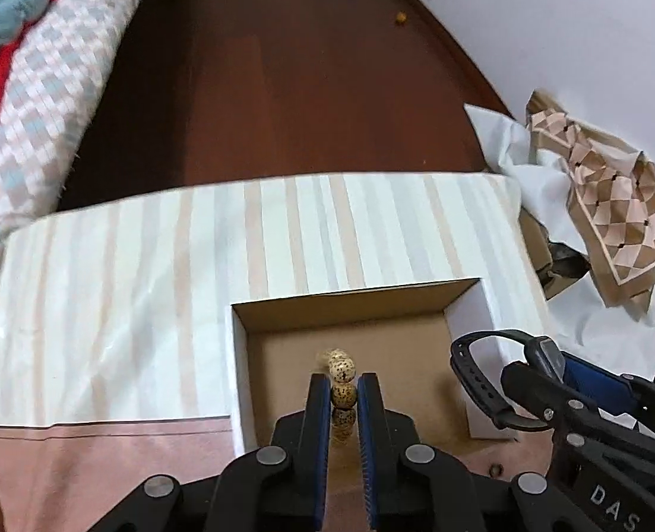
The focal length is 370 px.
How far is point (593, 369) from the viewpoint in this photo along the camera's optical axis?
0.476 feet

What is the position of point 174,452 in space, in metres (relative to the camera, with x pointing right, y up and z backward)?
(-0.119, -0.141, -0.236)

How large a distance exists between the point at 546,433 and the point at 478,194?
0.836 ft

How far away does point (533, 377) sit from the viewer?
140 mm

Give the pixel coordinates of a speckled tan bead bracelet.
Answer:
(341, 368)

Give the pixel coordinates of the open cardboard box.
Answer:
[350,298]

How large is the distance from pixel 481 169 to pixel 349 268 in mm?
859

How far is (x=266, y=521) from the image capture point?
0.193ft

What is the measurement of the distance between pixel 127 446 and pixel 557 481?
28.6 cm

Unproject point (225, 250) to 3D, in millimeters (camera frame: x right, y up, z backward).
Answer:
(-89, 14, -308)

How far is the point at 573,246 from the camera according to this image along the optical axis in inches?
25.16

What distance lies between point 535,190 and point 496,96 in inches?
22.93

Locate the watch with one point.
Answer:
(482, 383)

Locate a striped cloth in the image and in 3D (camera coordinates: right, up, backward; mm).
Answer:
[220, 242], at (-94, 21, -310)

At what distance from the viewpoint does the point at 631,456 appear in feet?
0.250

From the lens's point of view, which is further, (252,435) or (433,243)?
(433,243)

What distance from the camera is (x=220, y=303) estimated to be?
29.0 cm

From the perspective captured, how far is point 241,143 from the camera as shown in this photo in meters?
0.936

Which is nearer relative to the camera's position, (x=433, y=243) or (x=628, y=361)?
(x=433, y=243)

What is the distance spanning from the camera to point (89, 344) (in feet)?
0.853
